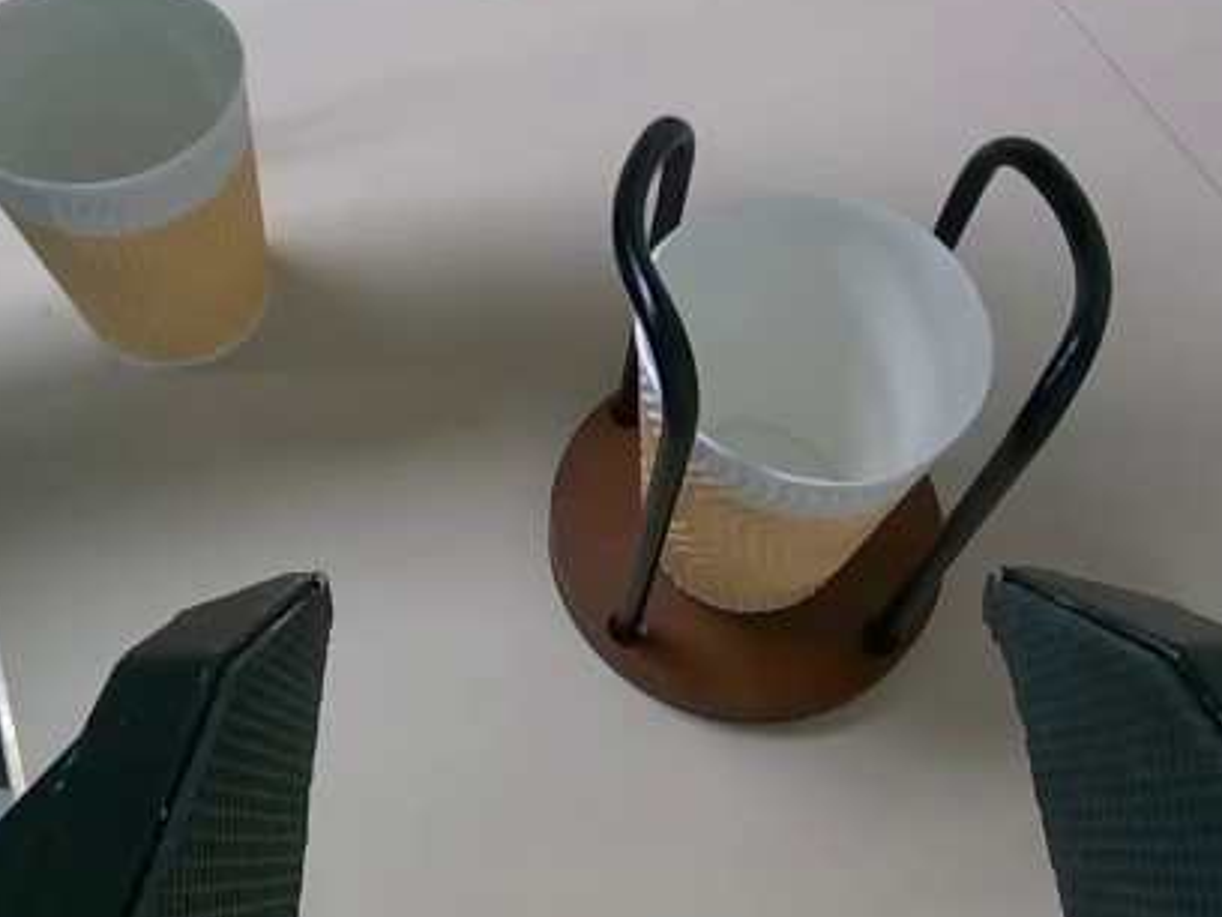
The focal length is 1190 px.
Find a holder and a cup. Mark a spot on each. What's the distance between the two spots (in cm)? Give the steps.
Holder: pixel (795, 663), depth ≈ 29.8 cm
Cup: pixel (88, 97), depth ≈ 31.5 cm
Gap in the image plane ≈ 23.7 cm
Depth gap = 31.5 − 29.8 = 1.7 cm
Straight-line distance = √(gap in the image plane² + depth gap²) = √(23.7² + 1.7²) = 23.8 cm
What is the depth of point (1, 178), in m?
0.264
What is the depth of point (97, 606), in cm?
31.2
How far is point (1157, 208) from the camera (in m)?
0.382
